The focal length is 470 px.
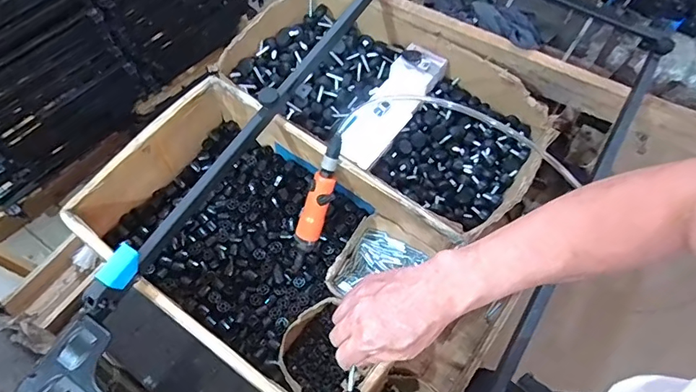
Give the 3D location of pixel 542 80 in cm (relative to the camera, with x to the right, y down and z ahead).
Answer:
(36.4, -21.7, 91.3)

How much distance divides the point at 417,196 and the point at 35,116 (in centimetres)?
140.4

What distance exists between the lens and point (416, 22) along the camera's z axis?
92.7cm

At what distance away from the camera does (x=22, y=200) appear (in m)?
1.487

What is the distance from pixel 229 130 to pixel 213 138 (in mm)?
36

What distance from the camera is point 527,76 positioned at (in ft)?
3.025

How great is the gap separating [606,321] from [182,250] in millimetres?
1071

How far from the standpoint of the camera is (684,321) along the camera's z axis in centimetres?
115.5

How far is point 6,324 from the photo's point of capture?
617 mm

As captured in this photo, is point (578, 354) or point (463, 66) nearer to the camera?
point (463, 66)

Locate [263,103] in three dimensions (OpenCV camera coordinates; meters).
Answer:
(-0.130, -0.141, 0.717)

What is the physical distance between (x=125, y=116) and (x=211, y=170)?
45.45 inches

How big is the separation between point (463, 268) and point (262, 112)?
40.2 centimetres

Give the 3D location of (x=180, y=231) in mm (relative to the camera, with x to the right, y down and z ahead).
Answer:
(-296, 63, 813)

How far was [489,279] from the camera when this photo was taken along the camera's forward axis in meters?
0.454

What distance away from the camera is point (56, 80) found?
1.558 metres

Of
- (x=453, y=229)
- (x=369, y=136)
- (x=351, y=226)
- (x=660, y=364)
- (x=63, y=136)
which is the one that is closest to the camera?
(x=453, y=229)

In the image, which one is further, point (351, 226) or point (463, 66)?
point (463, 66)

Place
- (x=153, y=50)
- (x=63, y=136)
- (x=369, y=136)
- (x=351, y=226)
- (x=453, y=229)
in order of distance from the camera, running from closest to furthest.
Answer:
(x=453, y=229) < (x=351, y=226) < (x=369, y=136) < (x=63, y=136) < (x=153, y=50)

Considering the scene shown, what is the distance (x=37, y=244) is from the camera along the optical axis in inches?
61.67

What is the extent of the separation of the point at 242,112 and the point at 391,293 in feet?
1.656

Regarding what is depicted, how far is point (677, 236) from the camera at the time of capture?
1.320 ft

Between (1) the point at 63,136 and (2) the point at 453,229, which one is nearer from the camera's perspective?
(2) the point at 453,229
